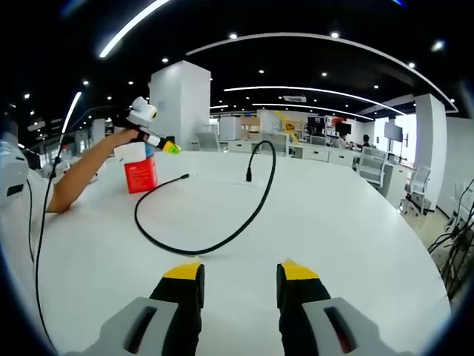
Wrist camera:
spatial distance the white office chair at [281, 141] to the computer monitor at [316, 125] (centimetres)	290
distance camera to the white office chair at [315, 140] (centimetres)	362
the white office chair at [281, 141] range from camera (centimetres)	212
